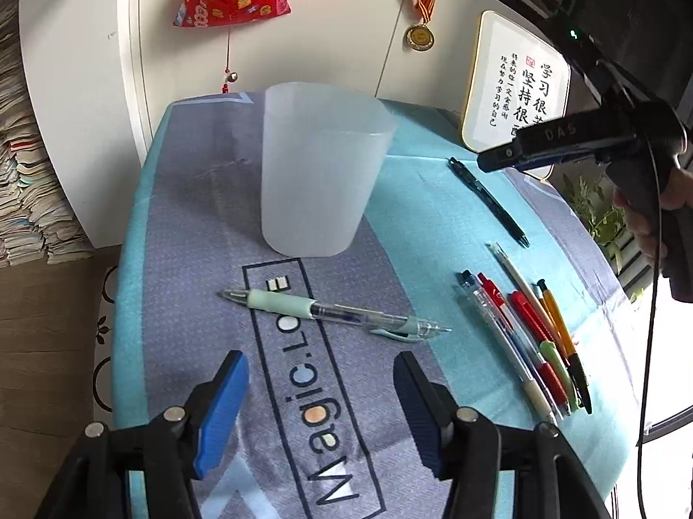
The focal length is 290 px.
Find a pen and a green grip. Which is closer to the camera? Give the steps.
Pen: at (457, 168), depth ≈ 29.9 cm
Green grip: at (269, 301), depth ≈ 16.3 cm
Depths: 16.3 < 29.9
Answer: green grip
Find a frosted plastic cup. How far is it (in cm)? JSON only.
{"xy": [327, 137], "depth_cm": 11.9}
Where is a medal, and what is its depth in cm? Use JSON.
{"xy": [420, 38], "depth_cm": 44.8}
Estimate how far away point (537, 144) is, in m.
0.133
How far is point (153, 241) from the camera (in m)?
0.177
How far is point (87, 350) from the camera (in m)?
0.565
